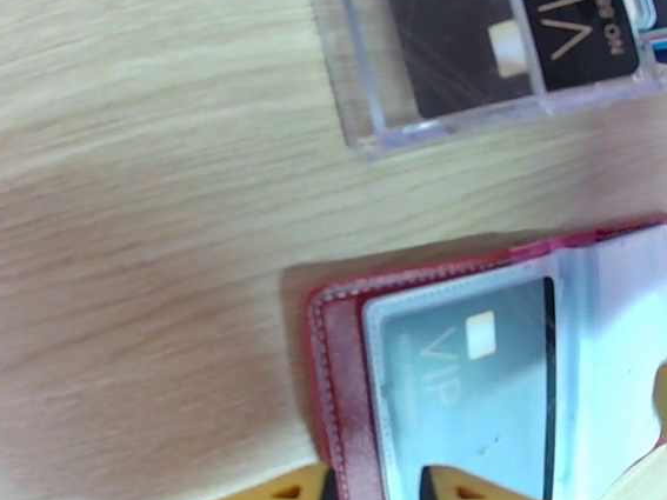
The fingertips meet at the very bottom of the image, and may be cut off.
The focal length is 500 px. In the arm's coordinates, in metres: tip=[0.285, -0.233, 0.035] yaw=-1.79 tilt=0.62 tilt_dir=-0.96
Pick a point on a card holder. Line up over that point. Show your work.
Card holder: at (333, 368)
Where the gripper would land: (330, 434)
Offset right in the image ~ 0.001 m
Offset up in the image ~ 0.017 m
Image right, in the arm's axes = (cos(yaw), sin(yaw)) = (cos(-1.79), sin(-1.79)) = (-0.217, -0.976)
Image up, in the arm's axes = (-sin(yaw), cos(yaw)) = (0.976, -0.217)
Move = offset right * image right + offset up * image up = 0.001 * (-0.217, -0.976) + 0.017 * (0.976, -0.217) = (0.016, -0.005) m
New position = tip + move = (0.285, -0.233) + (0.016, -0.005) = (0.301, -0.238) m
Length of the move = sqrt(0.016**2 + (-0.005)**2) = 0.017 m
Already lined up (within 0.02 m)? 0.017 < 0.02, so yes
